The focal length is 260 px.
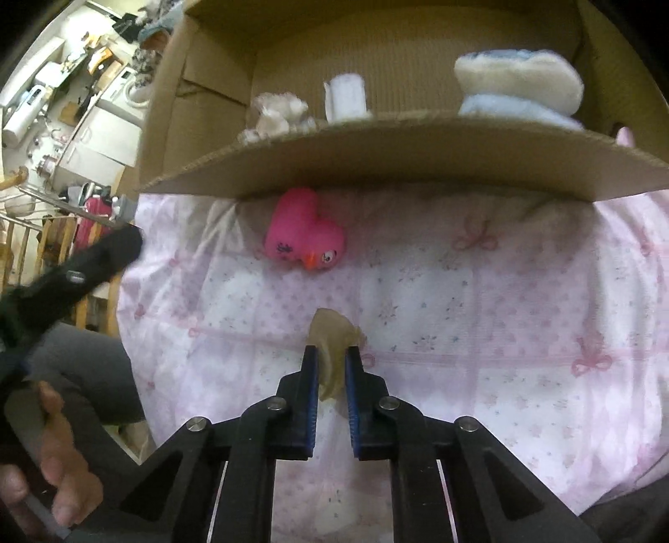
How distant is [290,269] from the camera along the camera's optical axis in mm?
163

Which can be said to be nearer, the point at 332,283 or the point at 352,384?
the point at 352,384

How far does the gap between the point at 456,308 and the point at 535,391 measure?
5.9cm

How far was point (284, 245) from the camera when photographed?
0.127m

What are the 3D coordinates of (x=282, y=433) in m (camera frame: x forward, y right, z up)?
(0.069, -0.015, -0.044)

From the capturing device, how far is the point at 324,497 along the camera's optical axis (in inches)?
3.96

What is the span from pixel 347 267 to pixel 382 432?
95 mm

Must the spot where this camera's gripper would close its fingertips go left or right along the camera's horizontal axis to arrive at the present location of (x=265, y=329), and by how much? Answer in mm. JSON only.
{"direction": "left", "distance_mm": 44}

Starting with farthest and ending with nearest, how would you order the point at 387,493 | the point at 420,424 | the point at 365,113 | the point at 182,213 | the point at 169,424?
the point at 182,213 → the point at 169,424 → the point at 365,113 → the point at 387,493 → the point at 420,424

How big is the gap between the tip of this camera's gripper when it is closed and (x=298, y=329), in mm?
33

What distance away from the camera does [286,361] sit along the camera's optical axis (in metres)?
0.149

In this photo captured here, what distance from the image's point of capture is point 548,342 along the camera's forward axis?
0.288ft

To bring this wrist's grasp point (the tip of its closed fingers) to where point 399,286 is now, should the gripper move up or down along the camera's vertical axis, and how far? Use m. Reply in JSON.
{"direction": "up", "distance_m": 0.038}

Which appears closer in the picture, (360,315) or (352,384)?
(352,384)

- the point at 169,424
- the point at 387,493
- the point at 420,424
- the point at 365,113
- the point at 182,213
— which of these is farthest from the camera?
the point at 182,213

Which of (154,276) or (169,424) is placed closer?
(169,424)

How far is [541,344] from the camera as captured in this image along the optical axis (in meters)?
0.090

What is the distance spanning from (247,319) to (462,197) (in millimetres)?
153

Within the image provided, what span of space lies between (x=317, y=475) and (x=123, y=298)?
32.4 centimetres

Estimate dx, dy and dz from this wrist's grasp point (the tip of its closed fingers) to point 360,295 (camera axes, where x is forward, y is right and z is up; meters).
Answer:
(0.011, 0.014, 0.034)

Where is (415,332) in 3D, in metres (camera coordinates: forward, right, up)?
(0.122, 0.041, -0.021)

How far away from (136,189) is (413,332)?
0.619 ft

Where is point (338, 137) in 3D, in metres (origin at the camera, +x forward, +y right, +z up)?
(0.071, 0.002, 0.048)

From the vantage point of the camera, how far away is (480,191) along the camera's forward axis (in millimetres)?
117

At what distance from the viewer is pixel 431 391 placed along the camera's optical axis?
0.110 meters

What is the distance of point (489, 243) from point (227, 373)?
0.592 feet

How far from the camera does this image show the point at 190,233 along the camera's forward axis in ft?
0.675
